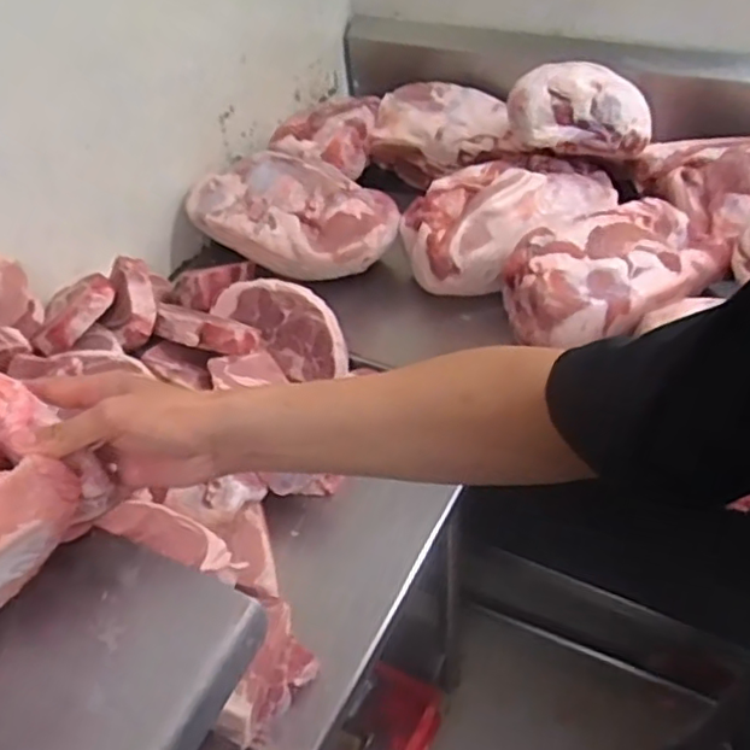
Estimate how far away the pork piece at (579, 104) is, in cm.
112.4
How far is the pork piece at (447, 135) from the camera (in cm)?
138.4
